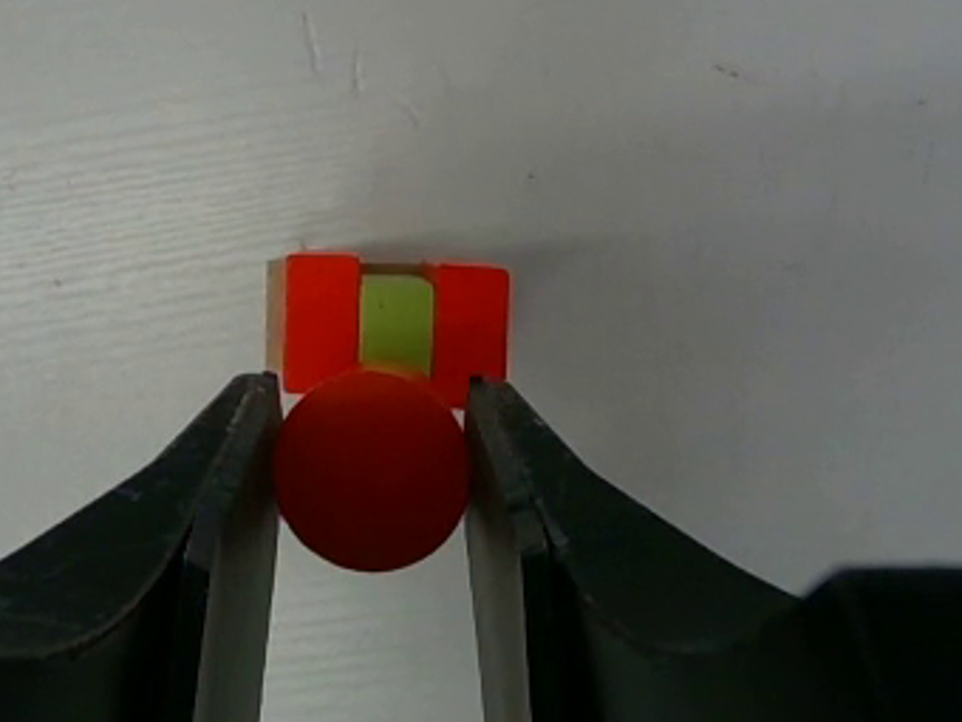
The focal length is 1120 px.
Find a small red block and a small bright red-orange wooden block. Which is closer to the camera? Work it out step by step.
Small red block: pixel (471, 293), depth ≈ 19.3 cm
Small bright red-orange wooden block: pixel (369, 457), depth ≈ 13.3 cm
Depths: 13.3 < 19.3
Closer: small bright red-orange wooden block
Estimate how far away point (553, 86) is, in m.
0.264
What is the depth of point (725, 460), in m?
0.266
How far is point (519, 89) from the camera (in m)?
0.264
